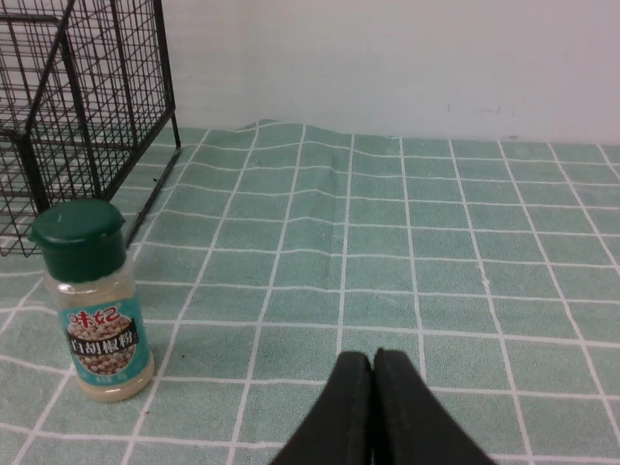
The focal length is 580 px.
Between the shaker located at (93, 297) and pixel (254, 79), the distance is 33.9 cm.
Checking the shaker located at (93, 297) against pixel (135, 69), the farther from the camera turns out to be pixel (135, 69).
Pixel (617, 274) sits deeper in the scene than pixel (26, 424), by 9.7 cm.
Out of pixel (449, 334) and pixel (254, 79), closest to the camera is pixel (449, 334).
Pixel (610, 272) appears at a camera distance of 40.1 cm.
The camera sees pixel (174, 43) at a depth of 54.9 cm.
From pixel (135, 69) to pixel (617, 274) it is 41.5 cm.
